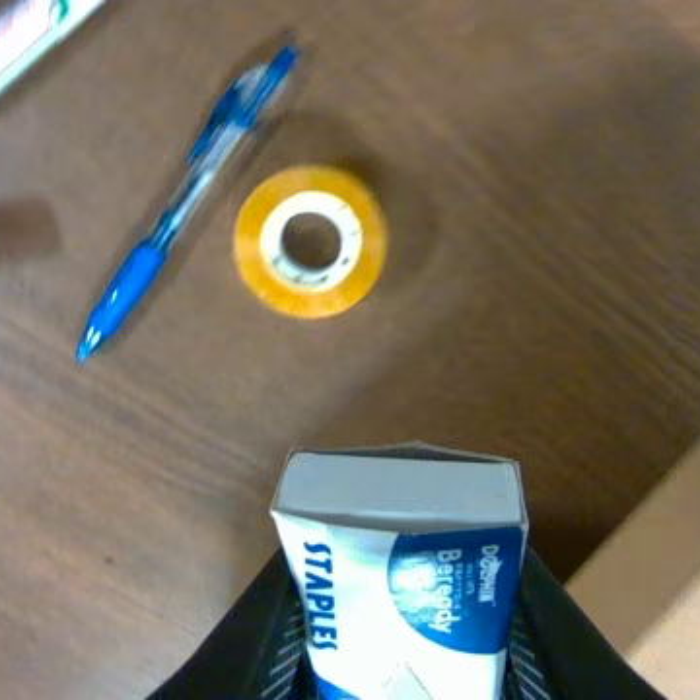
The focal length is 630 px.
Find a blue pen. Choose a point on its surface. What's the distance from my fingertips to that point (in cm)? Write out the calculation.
Where the fingertips would meet: at (407, 575), depth ≈ 9.5 cm
Blue pen: at (249, 96), depth ≈ 22.7 cm
Ahead = object depth - fingertip depth = 22.7 - 9.5 = 13.2 cm
Right of the fingertips ≈ -5.8 cm
Down from the fingertips ≈ -12.6 cm
Straight-line distance = sqrt(ahead^2 + right^2 + down^2) = sqrt(13.2^2 + (-5.8)^2 + (-12.6)^2) = 19.1 cm
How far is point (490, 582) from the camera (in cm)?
7.2
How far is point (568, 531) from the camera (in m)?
0.302
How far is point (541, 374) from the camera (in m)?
0.276
